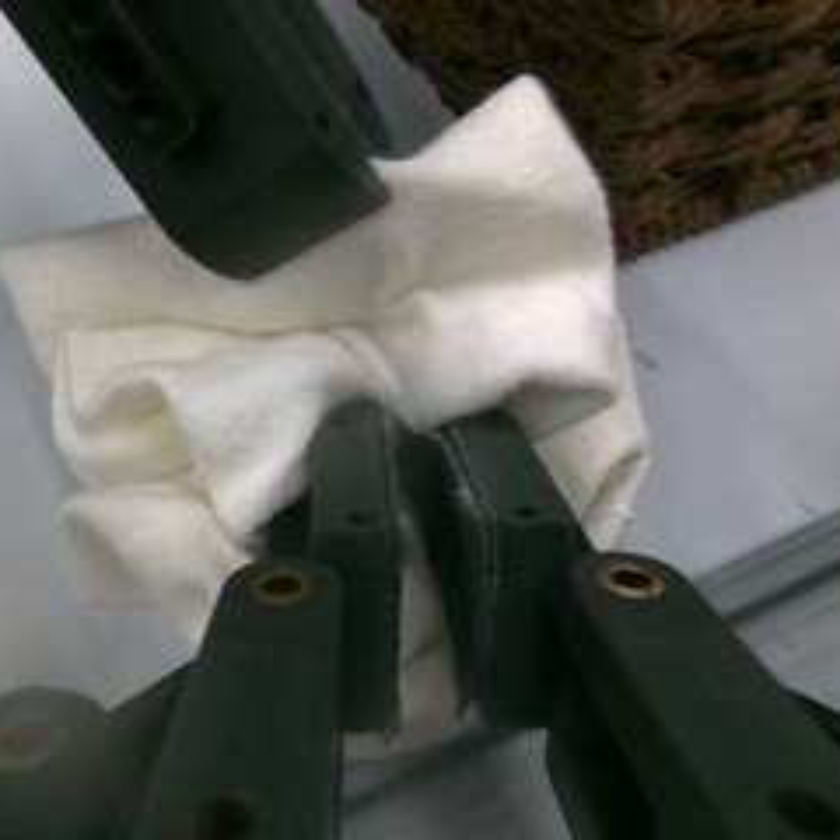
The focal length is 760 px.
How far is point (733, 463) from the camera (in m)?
0.124
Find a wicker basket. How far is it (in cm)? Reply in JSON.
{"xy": [733, 99], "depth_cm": 12.6}
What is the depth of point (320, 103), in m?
0.076
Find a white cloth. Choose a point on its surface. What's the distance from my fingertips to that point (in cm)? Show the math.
Where the fingertips would meet: pixel (401, 477), depth ~ 11.2 cm
White cloth: pixel (442, 313), depth ~ 8.9 cm
Forward = object depth - fingertip depth = 8.9 - 11.2 = -2.3 cm
Right of the fingertips ~ 0.3 cm
Down from the fingertips ~ -2.1 cm
Distance = sqrt(forward**2 + right**2 + down**2) = sqrt((-2.3)**2 + 0.3**2 + (-2.1)**2) = 3.1 cm
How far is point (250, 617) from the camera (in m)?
0.061
